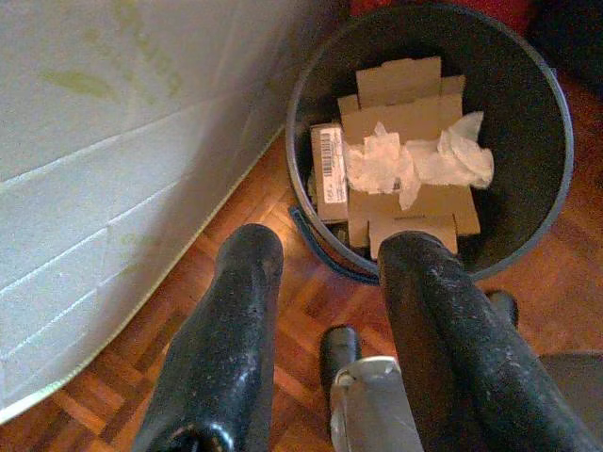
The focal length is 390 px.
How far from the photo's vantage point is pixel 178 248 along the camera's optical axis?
0.62m

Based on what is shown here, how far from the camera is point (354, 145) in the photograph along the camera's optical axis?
0.53 metres

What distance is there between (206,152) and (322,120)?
6.17 inches

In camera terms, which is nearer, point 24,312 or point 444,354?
point 444,354

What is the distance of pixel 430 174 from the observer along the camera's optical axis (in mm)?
510

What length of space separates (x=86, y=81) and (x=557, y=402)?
27.7 centimetres

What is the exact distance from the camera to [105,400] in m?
0.64

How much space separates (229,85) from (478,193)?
13.50 inches

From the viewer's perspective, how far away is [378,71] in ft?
1.54

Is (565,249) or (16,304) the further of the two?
(565,249)

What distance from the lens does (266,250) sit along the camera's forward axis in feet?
0.29

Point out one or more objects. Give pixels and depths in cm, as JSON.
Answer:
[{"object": "pale wall", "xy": [113, 142], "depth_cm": 30.0}, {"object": "barcode label", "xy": [330, 169], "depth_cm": 50.6}, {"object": "bin", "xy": [546, 121], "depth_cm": 41.3}, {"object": "parquet floor", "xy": [300, 315], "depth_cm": 64.6}]

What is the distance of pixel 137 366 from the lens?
2.090ft

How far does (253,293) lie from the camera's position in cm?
7.0

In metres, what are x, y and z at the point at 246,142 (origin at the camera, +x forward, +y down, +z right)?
(0.543, -0.118, -0.079)

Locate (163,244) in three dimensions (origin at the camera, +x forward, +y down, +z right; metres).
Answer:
(0.549, 0.026, -0.198)

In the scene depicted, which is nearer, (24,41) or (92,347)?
(24,41)

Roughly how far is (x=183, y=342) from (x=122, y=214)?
1.209 feet
